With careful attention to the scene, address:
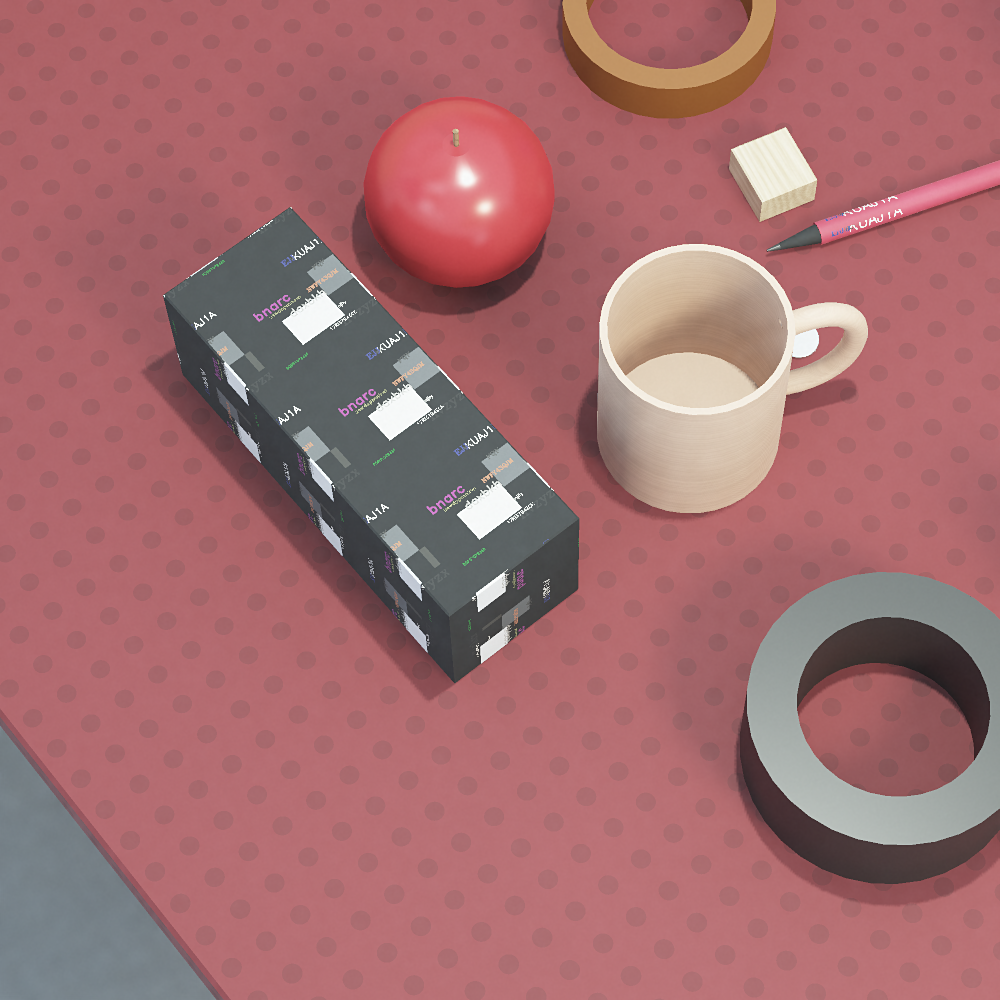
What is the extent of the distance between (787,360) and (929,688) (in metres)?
0.152

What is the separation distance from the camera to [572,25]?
129.4 cm

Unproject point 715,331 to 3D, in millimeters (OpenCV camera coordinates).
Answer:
(92, -72, 1221)

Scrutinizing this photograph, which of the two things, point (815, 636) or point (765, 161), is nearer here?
point (815, 636)

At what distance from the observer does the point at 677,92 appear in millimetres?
1280

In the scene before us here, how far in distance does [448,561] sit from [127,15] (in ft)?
1.172

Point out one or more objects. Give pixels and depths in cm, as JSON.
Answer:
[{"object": "box", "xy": [375, 443], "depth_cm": 115.0}]

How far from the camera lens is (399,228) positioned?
1212 millimetres

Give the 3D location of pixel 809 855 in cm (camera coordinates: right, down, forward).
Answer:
(12.4, 14.2, 113.8)

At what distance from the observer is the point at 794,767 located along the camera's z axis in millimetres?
1111

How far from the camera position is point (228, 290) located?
1182 mm

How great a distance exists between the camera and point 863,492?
47.86 inches

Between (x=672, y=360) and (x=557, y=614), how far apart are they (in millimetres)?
129

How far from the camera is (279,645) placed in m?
1.190

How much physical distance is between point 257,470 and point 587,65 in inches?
9.59

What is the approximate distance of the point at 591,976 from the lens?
1.126 m

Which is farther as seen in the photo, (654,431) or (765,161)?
(765,161)
